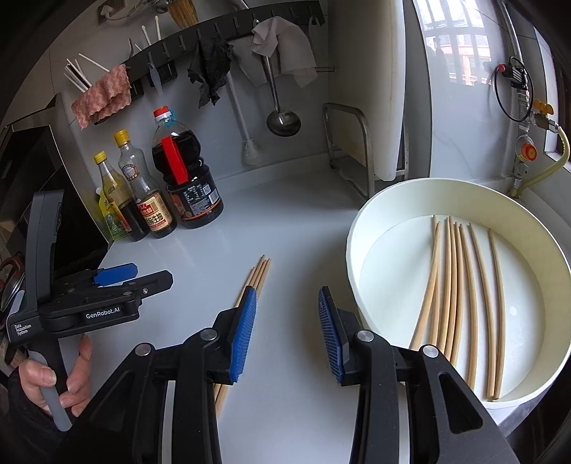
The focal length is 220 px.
The camera is separated from the glossy cream plastic basin seen at (378,214) by 24.9 cm.
Looking through the camera, the point at (146,179) is about 37.9 cm away.
In this image, the depth of the point at (344,261) is roughly 28.7 cm.
From where the picture was taken, the point at (420,215) is about 27.7 cm away.
Measured from the camera, the farther of the point at (303,369) and the point at (222,324) is the point at (303,369).
In the real scene, the glossy cream plastic basin seen at (378,214) and the point at (344,363) are separated by 21.8 cm, point to point.
